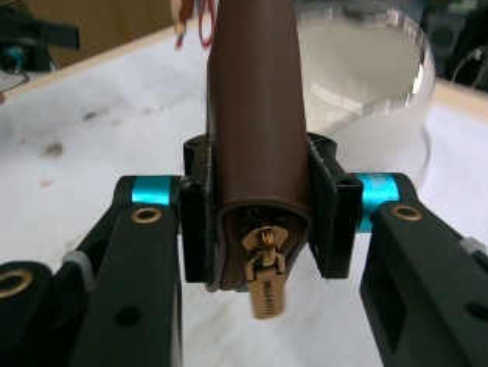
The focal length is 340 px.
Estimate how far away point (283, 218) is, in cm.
9.6
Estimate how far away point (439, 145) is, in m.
0.305
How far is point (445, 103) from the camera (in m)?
0.349
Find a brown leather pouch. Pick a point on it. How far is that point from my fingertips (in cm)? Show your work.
Where the fingertips would meet: at (256, 199), depth ≈ 11.2 cm
Brown leather pouch: at (255, 123), depth ≈ 9.9 cm
Forward = object depth - fingertip depth = 9.9 - 11.2 = -1.3 cm
Right of the fingertips ≈ -0.1 cm
Down from the fingertips ≈ -2.3 cm
Distance = √(forward² + right² + down²) = √((-1.3)² + (-0.1)² + (-2.3)²) = 2.6 cm
